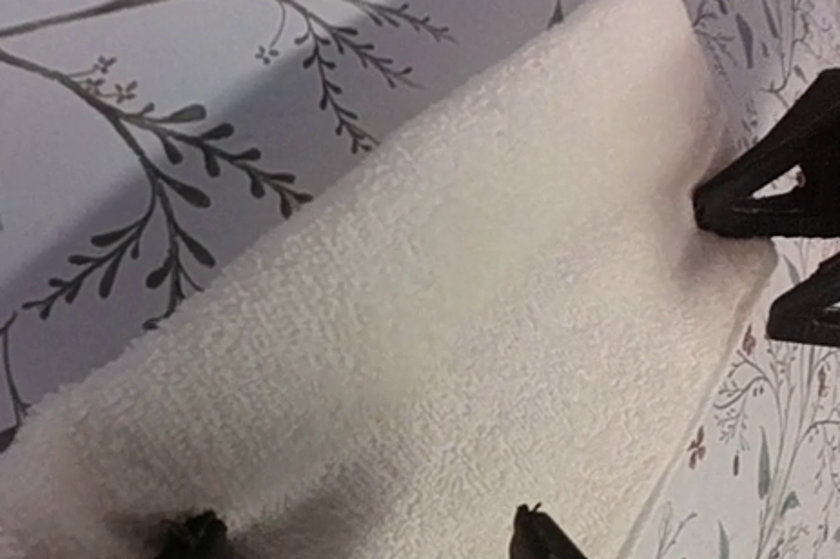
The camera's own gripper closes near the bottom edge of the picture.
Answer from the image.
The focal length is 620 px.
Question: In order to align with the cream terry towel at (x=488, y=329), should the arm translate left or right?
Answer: right

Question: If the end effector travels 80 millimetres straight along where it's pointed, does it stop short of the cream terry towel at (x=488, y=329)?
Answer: no

